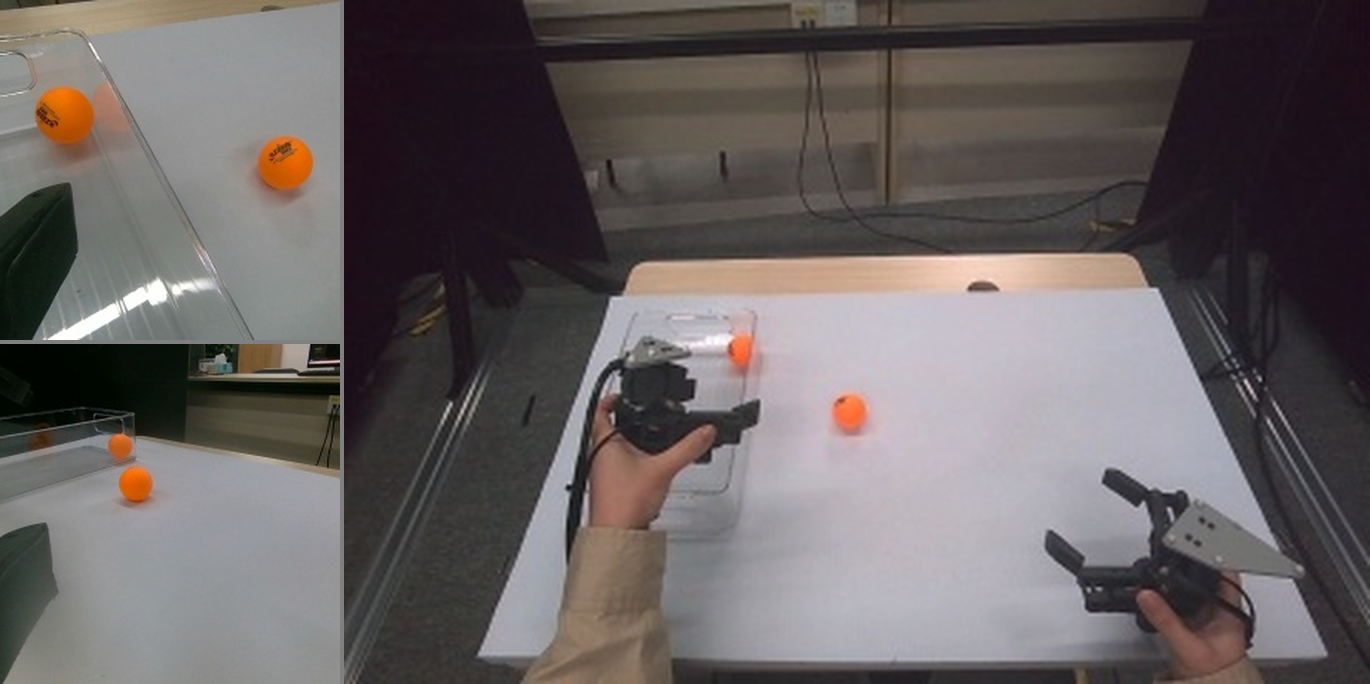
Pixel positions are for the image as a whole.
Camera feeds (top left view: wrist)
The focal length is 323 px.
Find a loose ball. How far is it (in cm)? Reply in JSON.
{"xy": [285, 162], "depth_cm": 22.8}
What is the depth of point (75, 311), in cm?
18.5
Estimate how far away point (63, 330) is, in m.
0.18
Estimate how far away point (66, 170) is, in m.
0.24
